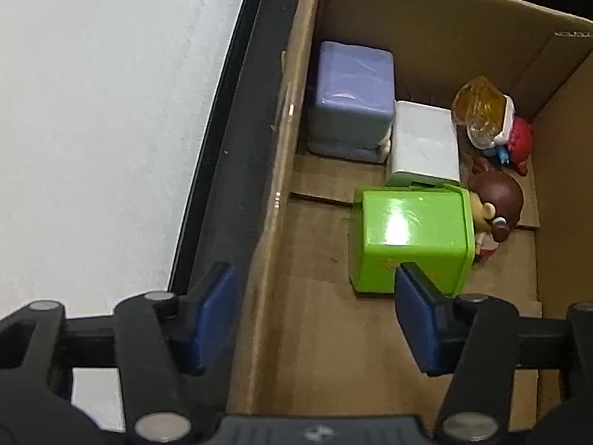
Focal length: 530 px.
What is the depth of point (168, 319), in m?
0.101
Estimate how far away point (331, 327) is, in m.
0.223
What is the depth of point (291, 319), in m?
0.223
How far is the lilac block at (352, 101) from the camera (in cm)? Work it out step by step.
True size: about 5.5 cm
Edge pixels: (342, 159), (362, 45)
Size in the image = sqrt((362 - 342)^2 + (159 - 45)^2) = 116 px
Depth = focal length * true size / size in the image = 530 * 5.5 / 116 = 25.1 cm
